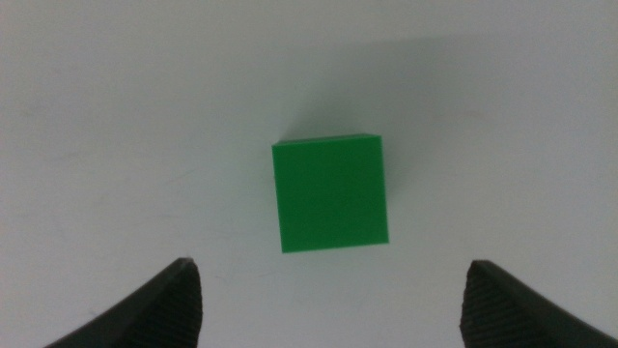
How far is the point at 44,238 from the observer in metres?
0.25

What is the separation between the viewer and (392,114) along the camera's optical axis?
24.5 centimetres

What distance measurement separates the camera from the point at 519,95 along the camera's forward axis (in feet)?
0.80

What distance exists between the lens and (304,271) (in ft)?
0.83

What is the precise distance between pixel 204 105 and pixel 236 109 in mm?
18

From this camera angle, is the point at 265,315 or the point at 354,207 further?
the point at 265,315

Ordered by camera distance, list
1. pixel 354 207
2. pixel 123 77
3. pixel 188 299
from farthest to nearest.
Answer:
pixel 123 77 > pixel 354 207 > pixel 188 299

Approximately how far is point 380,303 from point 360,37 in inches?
5.95

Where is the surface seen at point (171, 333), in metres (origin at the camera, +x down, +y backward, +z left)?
(0.035, -0.098, 0.029)

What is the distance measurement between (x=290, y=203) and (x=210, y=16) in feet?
0.38

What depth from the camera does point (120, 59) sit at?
23.9cm

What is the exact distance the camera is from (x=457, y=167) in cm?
24.8

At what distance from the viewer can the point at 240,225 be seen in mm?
249

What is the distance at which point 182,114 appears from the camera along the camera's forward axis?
242 millimetres

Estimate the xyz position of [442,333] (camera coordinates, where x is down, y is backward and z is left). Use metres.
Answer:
(0.091, -0.256, -0.082)

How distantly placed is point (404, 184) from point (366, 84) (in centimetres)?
6.0

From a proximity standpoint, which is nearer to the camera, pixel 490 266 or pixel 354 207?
pixel 490 266
